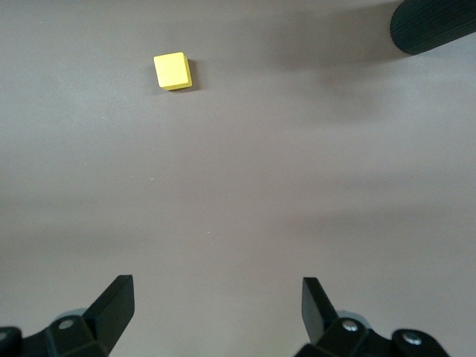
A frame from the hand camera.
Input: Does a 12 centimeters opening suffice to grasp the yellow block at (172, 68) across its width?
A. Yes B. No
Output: A
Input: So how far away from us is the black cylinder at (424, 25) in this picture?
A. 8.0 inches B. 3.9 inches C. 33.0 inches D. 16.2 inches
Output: D
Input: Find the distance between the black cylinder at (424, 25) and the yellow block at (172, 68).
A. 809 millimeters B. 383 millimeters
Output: B
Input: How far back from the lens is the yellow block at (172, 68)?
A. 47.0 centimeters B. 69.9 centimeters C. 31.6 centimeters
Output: A
